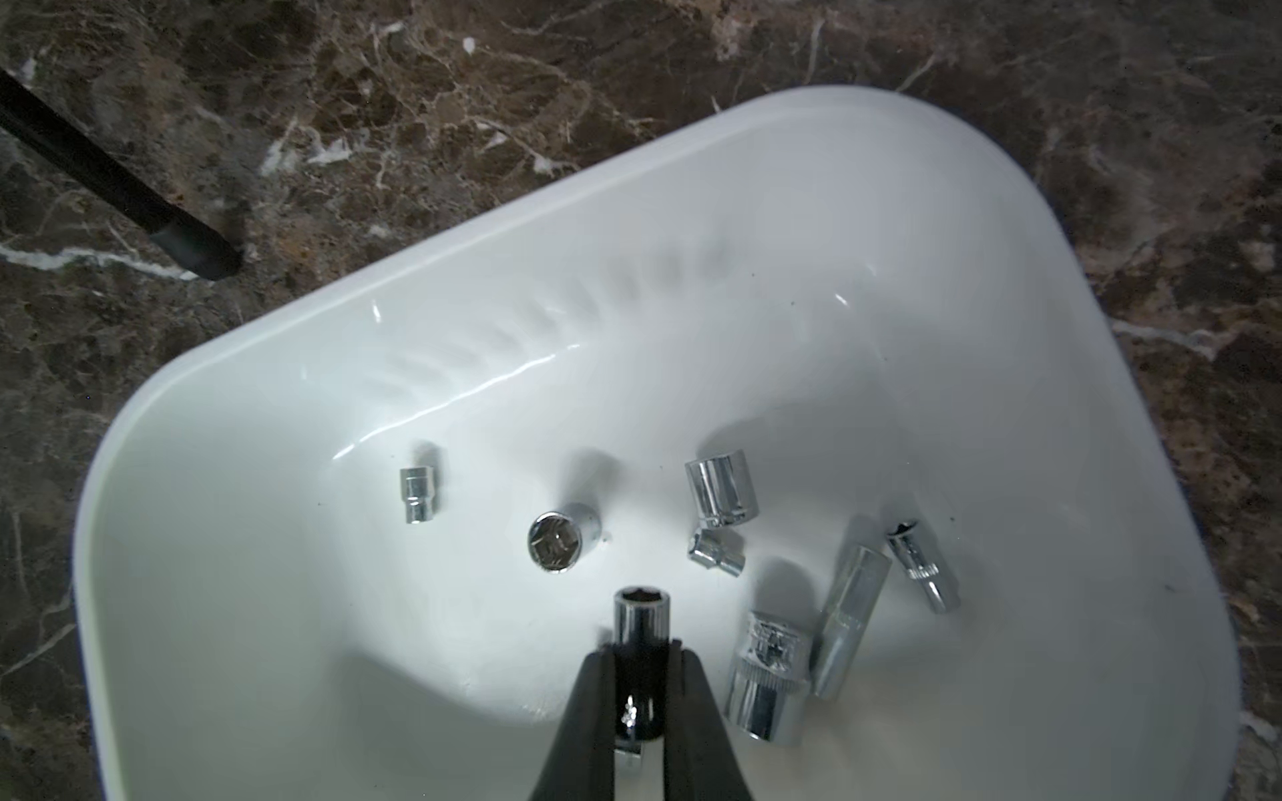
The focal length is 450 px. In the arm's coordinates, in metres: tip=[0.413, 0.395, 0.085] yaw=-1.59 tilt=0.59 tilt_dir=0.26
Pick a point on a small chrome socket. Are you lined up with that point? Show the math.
Small chrome socket: at (642, 621)
Going straight down, the gripper lands at: (637, 667)
Gap right in the image: about 0.002 m
Gap up in the image: about 0.010 m
Image right, in the arm's axes = (cos(yaw), sin(yaw)) = (cos(-1.59), sin(-1.59)) = (-0.019, -1.000)
Image up, in the arm's axes = (-sin(yaw), cos(yaw)) = (1.000, -0.019)
Move = gap right * image right + gap up * image up = 0.002 * (-0.019, -1.000) + 0.010 * (1.000, -0.019) = (0.010, -0.002) m
Target = tip + move = (0.413, 0.395) + (0.010, -0.002) = (0.423, 0.393) m
Length of the move = sqrt(0.010^2 + (-0.002)^2) = 0.010 m
Lined up (within 0.02 m)? 0.010 < 0.02, so yes
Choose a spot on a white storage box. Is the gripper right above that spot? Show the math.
White storage box: at (693, 278)
Going straight down, the gripper lands at: (637, 667)
Gap right in the image: about 0.010 m
Gap up in the image: about 0.096 m
Image right, in the arm's axes = (cos(yaw), sin(yaw)) = (cos(-1.59), sin(-1.59)) = (-0.019, -1.000)
Image up, in the arm's axes = (-sin(yaw), cos(yaw)) = (1.000, -0.019)
Move = gap right * image right + gap up * image up = 0.010 * (-0.019, -1.000) + 0.096 * (1.000, -0.019) = (0.096, -0.012) m
Target = tip + move = (0.413, 0.395) + (0.096, -0.012) = (0.509, 0.383) m
Length of the move = sqrt(0.096^2 + (-0.012)^2) = 0.097 m
Lined up (within 0.02 m)? 0.097 >= 0.02, so no
